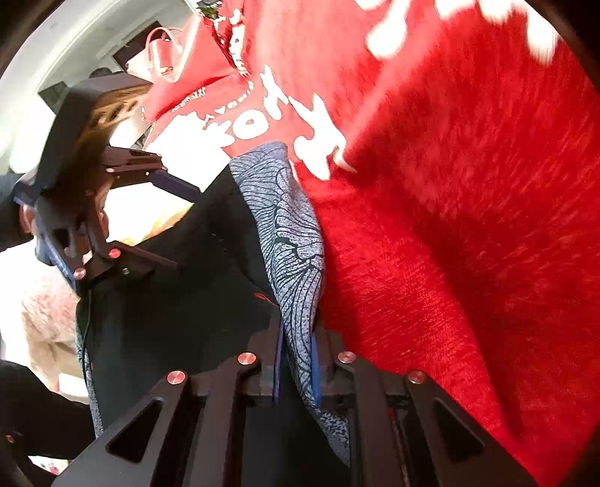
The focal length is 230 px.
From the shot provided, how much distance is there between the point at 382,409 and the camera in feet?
0.168

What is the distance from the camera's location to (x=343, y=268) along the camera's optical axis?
6.66 inches

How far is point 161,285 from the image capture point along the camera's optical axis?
165mm

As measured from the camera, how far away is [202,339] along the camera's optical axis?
0.450 feet

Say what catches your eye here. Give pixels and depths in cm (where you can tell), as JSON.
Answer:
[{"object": "red blanket", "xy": [469, 225]}, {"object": "black pants", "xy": [180, 300], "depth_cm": 15.6}]

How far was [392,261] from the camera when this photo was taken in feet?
0.524

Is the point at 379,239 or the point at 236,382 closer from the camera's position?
the point at 236,382

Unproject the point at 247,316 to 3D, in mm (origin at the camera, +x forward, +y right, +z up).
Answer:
(141, -31, -38)

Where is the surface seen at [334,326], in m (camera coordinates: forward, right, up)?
(0.153, 0.027, -0.048)

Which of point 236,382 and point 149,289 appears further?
point 149,289

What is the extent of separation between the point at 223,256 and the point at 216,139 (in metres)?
0.283

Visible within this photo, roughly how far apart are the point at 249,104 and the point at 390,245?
0.411m

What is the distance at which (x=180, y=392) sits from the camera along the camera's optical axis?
56 mm

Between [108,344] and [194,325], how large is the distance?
10.3 centimetres

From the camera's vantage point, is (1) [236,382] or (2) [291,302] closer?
(1) [236,382]

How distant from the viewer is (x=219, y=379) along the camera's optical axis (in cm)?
6.4

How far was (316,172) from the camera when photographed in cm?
22.2

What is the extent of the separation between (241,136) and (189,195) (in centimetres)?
17.6
